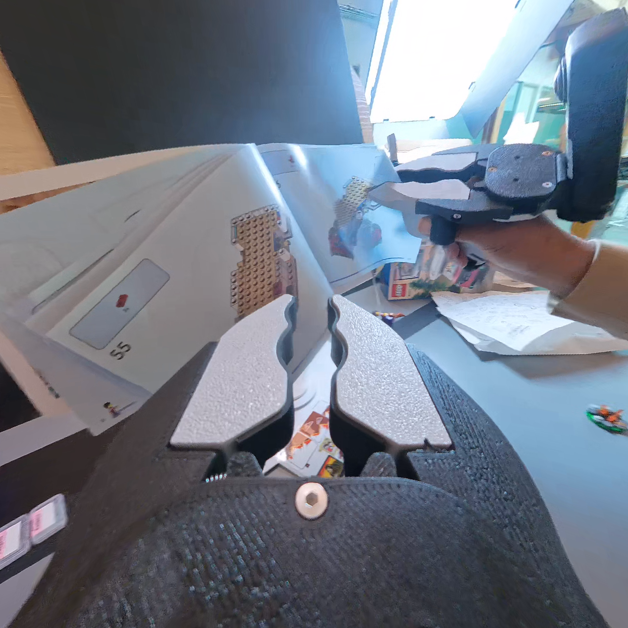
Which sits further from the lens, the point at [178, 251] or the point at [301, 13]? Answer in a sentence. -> Comparing the point at [178, 251] and the point at [301, 13], the more distant object is the point at [301, 13].
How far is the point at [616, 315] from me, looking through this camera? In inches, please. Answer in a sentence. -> Along the camera's viewing axis, the point at [616, 315] is 9.3 inches out.
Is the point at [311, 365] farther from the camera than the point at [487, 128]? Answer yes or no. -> no
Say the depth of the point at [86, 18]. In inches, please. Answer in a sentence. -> The camera is separated from the point at [86, 18] by 6.0 inches.
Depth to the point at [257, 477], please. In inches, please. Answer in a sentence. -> In this image, the depth of the point at [257, 477] is roughly 2.1 inches.
